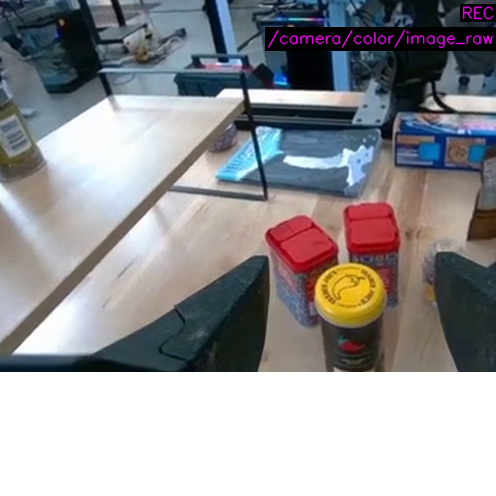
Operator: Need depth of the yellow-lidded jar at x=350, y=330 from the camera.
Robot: about 29.2 centimeters
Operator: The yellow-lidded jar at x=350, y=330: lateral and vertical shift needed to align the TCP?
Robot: right by 1.8 centimeters, then down by 12.9 centimeters
